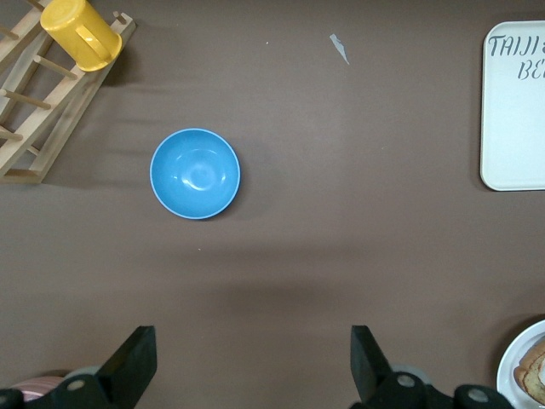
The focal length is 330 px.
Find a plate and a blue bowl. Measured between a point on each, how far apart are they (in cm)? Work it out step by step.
Plate: at (513, 50), depth: about 52.5 cm
Blue bowl: at (193, 168), depth: about 53.0 cm
Offset in the image plane: about 54.8 cm
Depth offset = 53.0 - 52.5 = 0.5 cm
Total distance = sqrt(offset in the image plane^2 + depth offset^2) = sqrt(54.8^2 + 0.5^2) = 54.8 cm
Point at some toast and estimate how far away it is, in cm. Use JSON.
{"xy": [530, 365], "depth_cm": 54.5}
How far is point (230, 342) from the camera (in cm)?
56.9
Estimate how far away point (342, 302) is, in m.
0.562
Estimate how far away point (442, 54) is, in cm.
52.6
